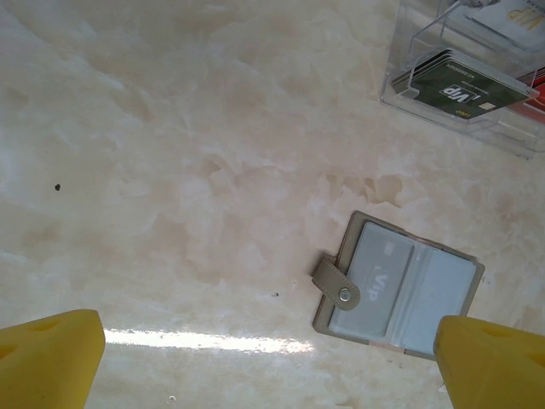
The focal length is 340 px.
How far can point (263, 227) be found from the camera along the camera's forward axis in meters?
0.253

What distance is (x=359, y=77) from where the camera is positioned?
269 mm

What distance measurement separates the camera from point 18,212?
20.0 cm

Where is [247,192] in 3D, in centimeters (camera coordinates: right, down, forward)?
(-1.4, -1.1, 24.7)

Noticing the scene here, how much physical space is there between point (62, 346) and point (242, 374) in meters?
0.208

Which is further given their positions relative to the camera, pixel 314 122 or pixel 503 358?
pixel 314 122

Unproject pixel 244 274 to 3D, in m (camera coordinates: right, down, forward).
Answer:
(-0.017, 0.051, 0.252)

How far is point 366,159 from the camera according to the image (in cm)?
27.8

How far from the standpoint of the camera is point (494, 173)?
1.080 feet

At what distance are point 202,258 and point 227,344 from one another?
0.230 ft

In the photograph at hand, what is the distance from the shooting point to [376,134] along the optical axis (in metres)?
0.279

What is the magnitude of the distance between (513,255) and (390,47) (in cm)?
25.3

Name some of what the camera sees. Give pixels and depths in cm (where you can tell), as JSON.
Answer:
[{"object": "dark green VIP card", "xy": [459, 85], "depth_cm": 25.5}, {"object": "clear plastic box", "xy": [409, 51]}]

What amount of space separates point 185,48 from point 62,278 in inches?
6.66

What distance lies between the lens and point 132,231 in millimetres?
223

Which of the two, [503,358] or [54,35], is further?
[54,35]

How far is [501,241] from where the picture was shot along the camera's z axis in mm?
341
